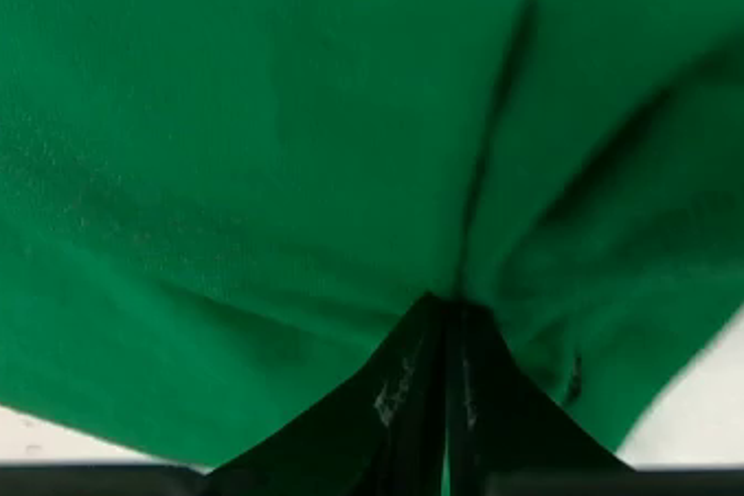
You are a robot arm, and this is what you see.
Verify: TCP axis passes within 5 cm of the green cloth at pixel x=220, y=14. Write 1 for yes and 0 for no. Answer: 0
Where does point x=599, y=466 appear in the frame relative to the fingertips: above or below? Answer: below
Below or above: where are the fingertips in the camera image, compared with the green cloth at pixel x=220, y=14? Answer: below
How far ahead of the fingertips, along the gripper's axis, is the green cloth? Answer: 1.3 cm
